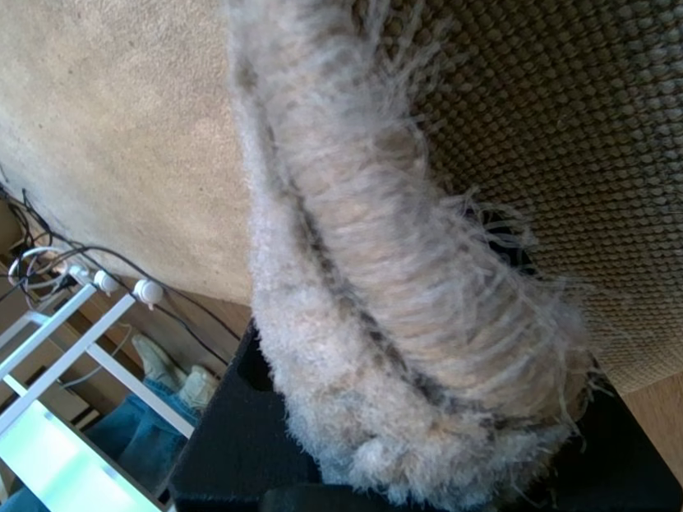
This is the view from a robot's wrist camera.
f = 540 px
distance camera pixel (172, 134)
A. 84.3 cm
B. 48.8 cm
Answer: B
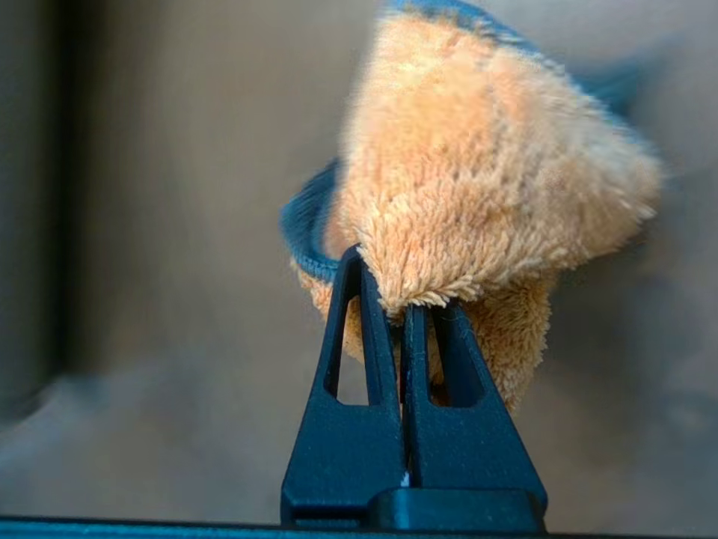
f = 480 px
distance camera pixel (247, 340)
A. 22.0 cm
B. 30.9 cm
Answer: B
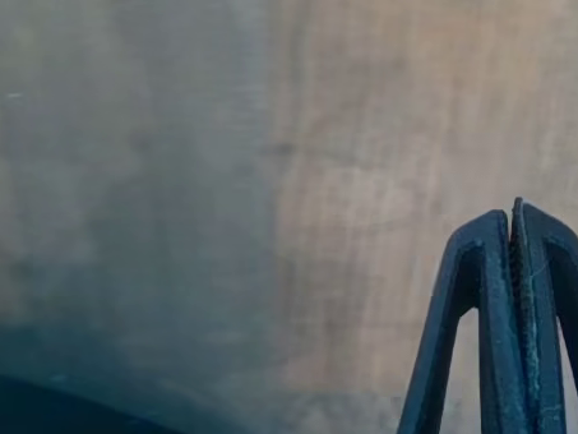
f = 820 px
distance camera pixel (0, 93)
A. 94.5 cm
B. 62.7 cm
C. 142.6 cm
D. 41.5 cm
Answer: D
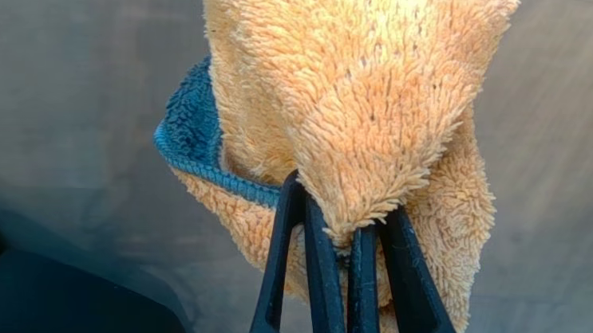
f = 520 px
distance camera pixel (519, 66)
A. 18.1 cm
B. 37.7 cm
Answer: B
